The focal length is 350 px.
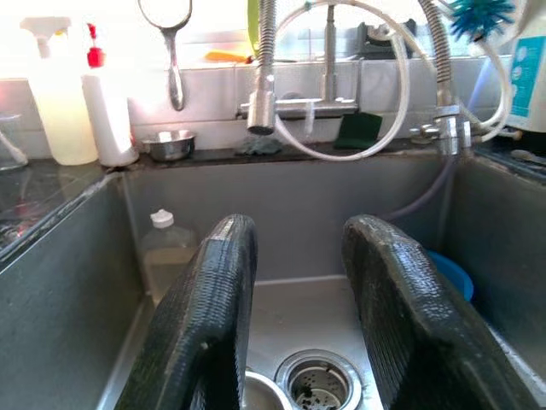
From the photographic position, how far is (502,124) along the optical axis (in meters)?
0.37

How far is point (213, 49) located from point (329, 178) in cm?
29.6

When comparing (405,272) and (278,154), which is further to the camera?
(278,154)

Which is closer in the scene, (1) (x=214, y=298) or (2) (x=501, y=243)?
(1) (x=214, y=298)

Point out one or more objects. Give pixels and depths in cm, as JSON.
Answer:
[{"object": "drain", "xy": [314, 386], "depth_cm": 43.2}]

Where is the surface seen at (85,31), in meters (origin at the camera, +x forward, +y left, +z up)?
(0.460, 0.262, 0.237)

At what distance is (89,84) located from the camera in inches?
17.80

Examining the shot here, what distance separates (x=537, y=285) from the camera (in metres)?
0.39

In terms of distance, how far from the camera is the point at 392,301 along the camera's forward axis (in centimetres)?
6.6

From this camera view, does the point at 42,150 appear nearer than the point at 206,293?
No

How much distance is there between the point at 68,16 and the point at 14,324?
407 mm

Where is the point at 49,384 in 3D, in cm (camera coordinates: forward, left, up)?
(29.4, 20.0, -16.0)

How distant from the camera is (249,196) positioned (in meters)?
0.53

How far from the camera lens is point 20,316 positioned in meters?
0.27

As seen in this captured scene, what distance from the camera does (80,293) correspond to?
36.1cm

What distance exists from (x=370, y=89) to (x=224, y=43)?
0.851 feet

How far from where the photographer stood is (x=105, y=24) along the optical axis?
48.5cm

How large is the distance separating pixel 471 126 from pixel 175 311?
0.39 m
